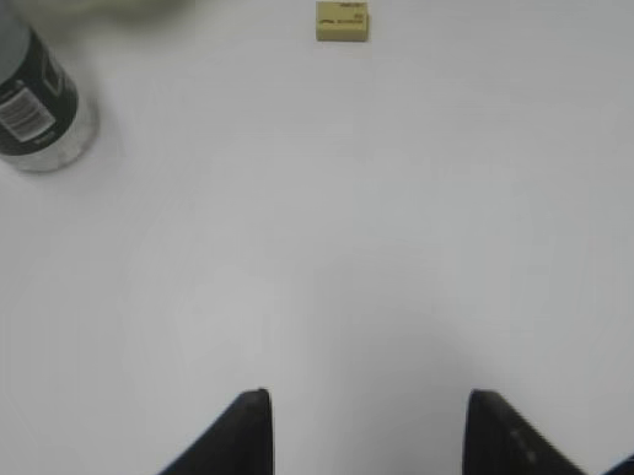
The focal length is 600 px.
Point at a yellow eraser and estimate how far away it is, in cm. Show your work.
Pixel: (343, 21)
Endpoints: (317, 20), (368, 22)
Span in the image = sqrt((368 - 317)^2 + (22 - 20)^2) = 51 px
True span: about 3.1 cm
Depth = focal length * true span / span in the image = 600 * 3.1 / 51 = 36.5 cm
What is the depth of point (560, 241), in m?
0.335
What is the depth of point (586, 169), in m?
0.349
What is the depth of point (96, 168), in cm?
35.5
